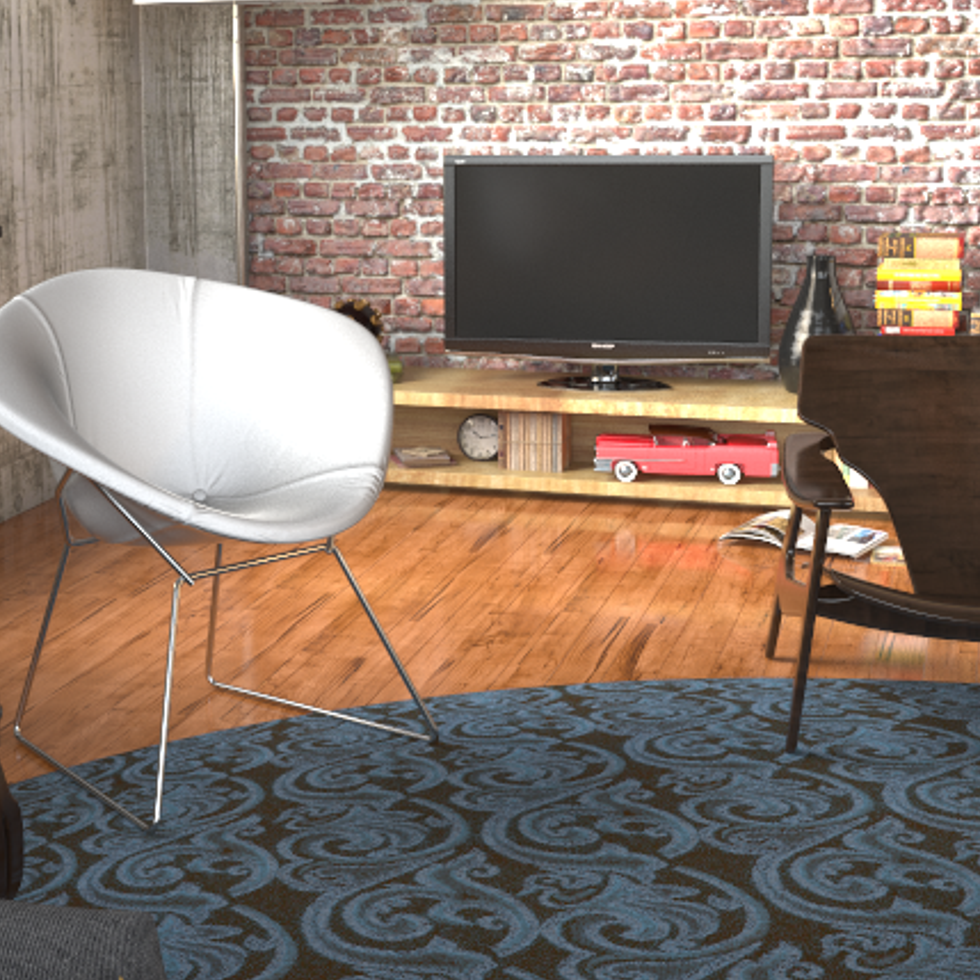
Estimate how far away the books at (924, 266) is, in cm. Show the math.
Endpoints: (876, 268), (960, 266)
Real size ≈ 27.2 cm
Apparent size = √((960 - 876)² + (268 - 266)²) = 84 px
Focal length ≈ 2020 px
Distance = focal length × real size / apparent size = 2020 × 27.2 / 84 = 654.1 cm
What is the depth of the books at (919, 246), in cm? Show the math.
Endpoints: (878, 246), (962, 247)
Real size ≈ 27.5 cm
Apparent size = √((962 - 878)² + (247 - 246)²) = 84 px
Distance = focal length × real size / apparent size = 2020 × 27.5 / 84 = 661.3 cm
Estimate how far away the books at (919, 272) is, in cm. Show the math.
Endpoints: (876, 271), (962, 274)
Real size ≈ 28.1 cm
Apparent size = √((962 - 876)² + (274 - 271)²) = 86 px
Distance = focal length × real size / apparent size = 2020 × 28.1 / 86 = 660.0 cm
